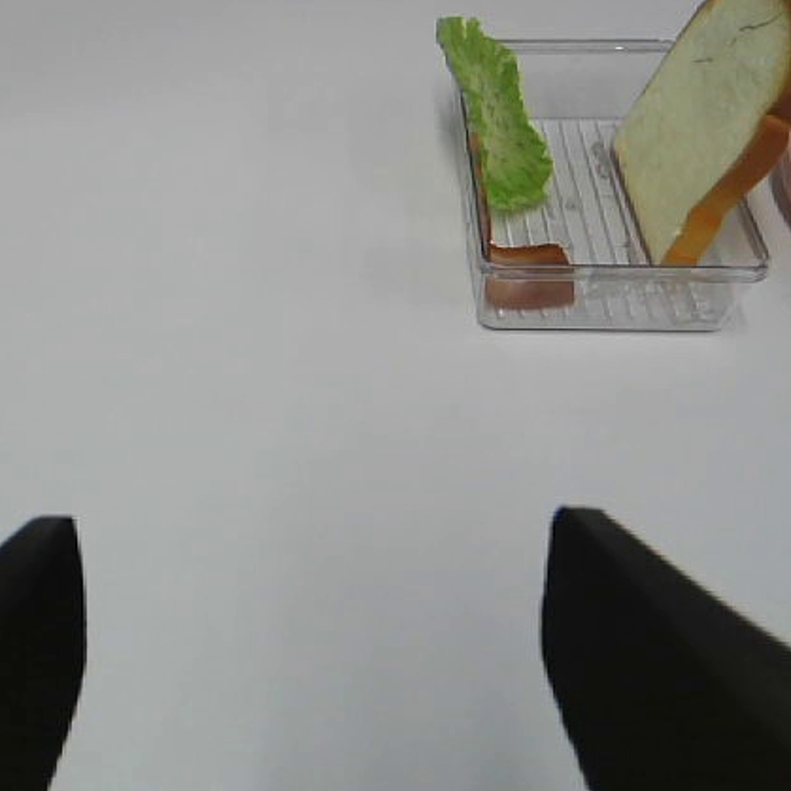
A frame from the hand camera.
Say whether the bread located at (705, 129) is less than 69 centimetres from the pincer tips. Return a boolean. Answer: True
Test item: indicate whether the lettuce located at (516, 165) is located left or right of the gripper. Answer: The answer is right.
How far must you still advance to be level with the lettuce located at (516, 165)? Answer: About 16.4 inches, forward only.
